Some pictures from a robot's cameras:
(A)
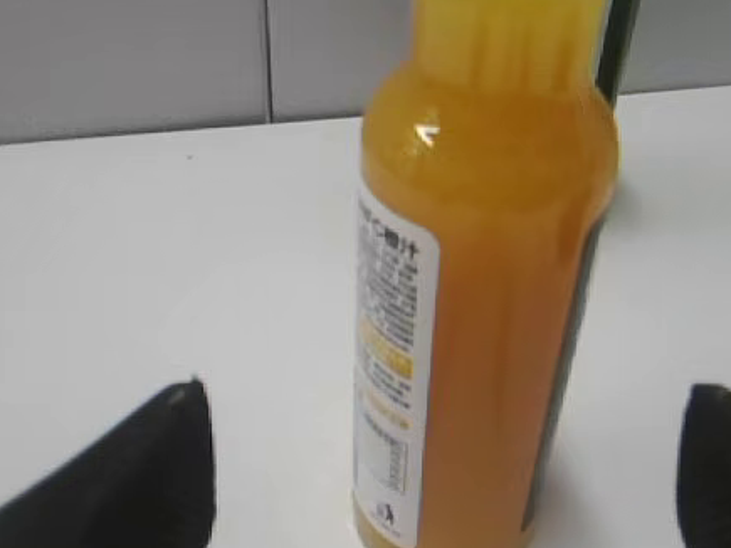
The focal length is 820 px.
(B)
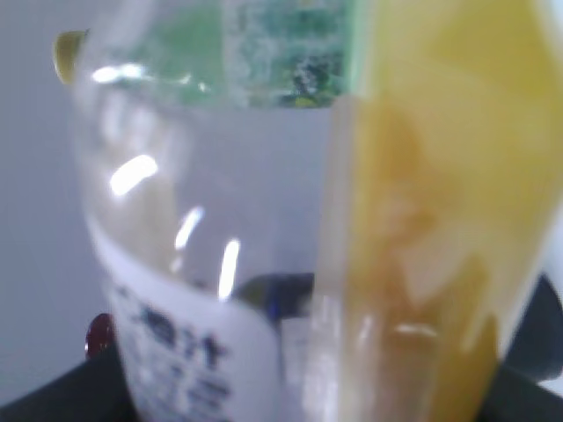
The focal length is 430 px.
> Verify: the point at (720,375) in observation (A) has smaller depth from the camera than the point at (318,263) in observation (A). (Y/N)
Y.
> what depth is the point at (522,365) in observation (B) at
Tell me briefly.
Around 22.5 centimeters.
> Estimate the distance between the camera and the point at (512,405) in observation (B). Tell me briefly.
Roughly 6.5 centimeters from the viewpoint.
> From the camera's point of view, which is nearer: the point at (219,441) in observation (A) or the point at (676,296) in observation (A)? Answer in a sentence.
The point at (219,441) in observation (A) is the nearer one.
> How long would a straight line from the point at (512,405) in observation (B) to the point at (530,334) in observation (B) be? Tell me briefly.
Looks like 18.7 centimeters.
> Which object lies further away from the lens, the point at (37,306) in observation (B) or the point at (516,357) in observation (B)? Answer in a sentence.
The point at (37,306) in observation (B) is the farther one.
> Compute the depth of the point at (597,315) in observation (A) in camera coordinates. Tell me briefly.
Around 30.2 centimeters.
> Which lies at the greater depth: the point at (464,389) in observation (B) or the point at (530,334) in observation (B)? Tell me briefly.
Looks like the point at (530,334) in observation (B).
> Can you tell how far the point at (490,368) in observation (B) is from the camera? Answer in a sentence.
It's 7.7 centimeters away.
